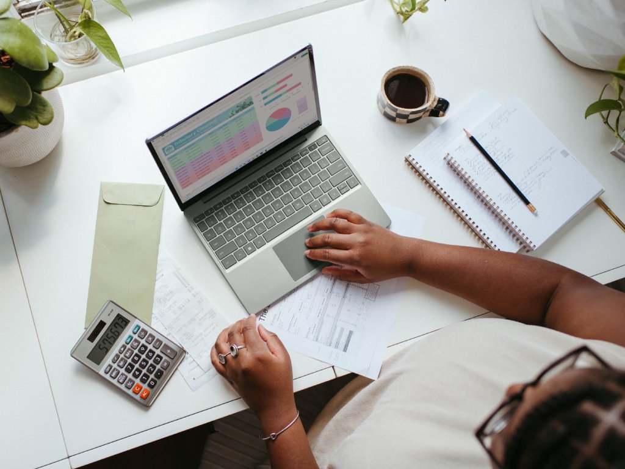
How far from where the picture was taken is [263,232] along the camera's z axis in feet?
2.75

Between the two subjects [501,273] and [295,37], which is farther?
[295,37]

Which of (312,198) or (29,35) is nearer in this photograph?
(29,35)

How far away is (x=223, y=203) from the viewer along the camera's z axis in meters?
0.84

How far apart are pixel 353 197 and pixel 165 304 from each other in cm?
40

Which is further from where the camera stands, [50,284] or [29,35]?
[50,284]

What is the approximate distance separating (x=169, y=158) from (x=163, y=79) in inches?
11.4

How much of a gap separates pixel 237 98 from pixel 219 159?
118 mm

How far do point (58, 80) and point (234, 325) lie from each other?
1.58ft

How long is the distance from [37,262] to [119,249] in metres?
0.14

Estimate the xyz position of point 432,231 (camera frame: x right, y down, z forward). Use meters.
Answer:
(0.23, -0.01, 0.88)

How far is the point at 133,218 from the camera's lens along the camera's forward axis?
838 mm

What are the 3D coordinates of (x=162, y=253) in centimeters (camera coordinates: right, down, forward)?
(-28, 4, 83)

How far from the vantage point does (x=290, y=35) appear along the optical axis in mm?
968

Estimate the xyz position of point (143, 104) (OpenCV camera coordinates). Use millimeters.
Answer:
(-337, -259, 904)

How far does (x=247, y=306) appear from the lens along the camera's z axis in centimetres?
80

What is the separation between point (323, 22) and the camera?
979mm

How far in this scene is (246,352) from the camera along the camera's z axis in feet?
2.47

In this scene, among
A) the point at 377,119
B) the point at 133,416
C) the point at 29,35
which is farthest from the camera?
the point at 377,119

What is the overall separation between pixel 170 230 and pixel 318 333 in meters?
0.33

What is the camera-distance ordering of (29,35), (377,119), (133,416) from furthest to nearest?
(377,119) → (133,416) → (29,35)

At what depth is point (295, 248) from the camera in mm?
838

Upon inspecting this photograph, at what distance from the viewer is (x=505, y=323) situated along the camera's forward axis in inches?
29.3
